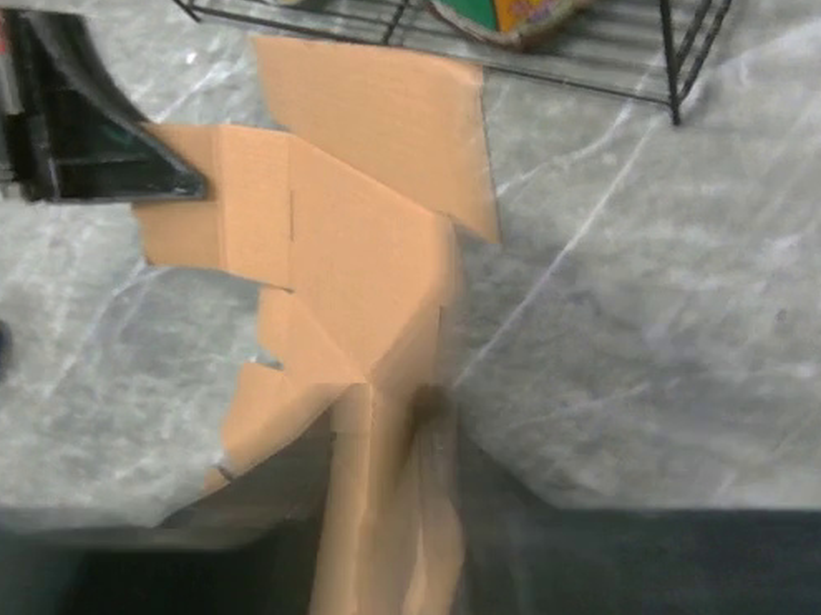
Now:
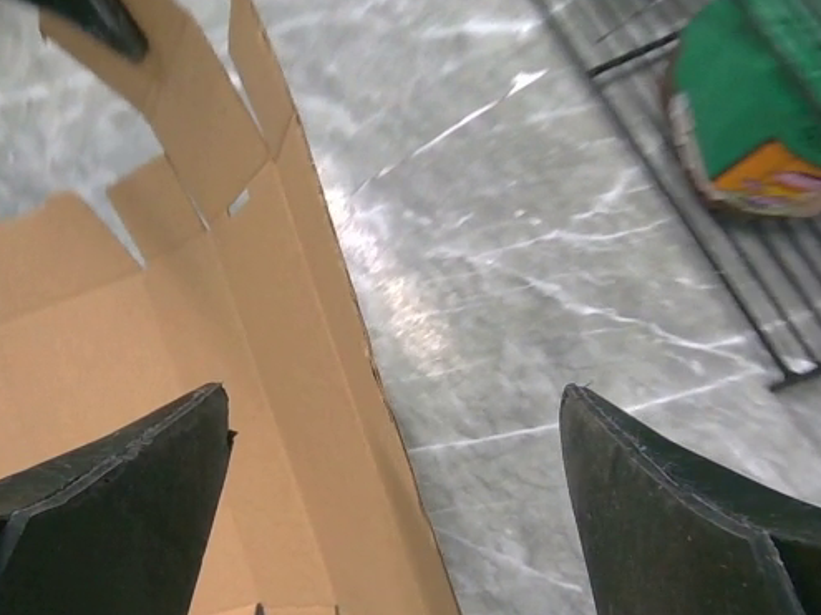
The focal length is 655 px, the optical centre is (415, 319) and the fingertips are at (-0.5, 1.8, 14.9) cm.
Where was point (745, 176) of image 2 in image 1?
[507, 5]
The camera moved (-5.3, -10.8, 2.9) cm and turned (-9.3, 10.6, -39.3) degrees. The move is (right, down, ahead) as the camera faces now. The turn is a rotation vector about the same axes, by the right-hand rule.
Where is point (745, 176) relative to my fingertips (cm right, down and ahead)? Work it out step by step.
In image 1: (507, 5)
Lens distortion: small
Without the rotation = (507, 5) rotated by (9.3, -10.6, 39.3) degrees = (618, -14)
Shift in y = -14 - 176 = -190 px
Pixels from centre = -14 - 319 = -333 px
Depth = (focal length × move down - pixels from centre × move ahead) / shift = (655 × (-10.8) - (-333) × 2.9) / (-190) = (-7074 - (-965.7)) / (-190) = -6108.3 / (-190) = 32.1 cm
Right of the camera ≈ 16.3 cm
Down from the camera ≈ -7.1 cm
Offset = (right, down, depth) - fingertips = (16.3, -7.1, 32.1) - (-0.5, 1.8, 14.9) = (16.8, -8.9, 17.2) cm
Between the fingers? no
